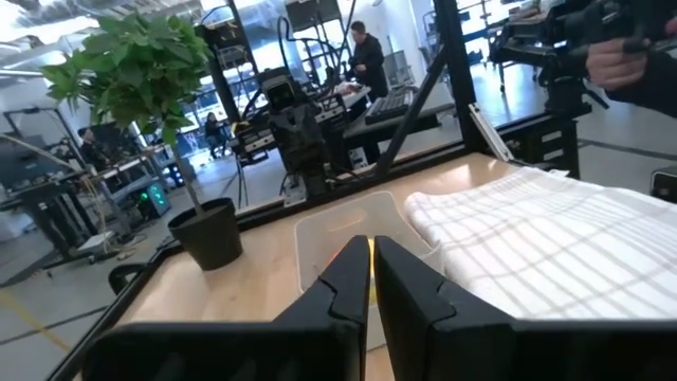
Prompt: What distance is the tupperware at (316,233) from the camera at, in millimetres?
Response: Approximately 482 millimetres

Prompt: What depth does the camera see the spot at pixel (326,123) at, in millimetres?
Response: Approximately 582 millimetres

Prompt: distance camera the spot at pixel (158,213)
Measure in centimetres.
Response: Approximately 440.0 centimetres

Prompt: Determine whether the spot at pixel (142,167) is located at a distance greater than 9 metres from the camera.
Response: No

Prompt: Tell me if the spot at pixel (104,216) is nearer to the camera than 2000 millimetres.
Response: No

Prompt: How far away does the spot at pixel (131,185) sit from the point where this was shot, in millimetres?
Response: Approximately 4197 millimetres

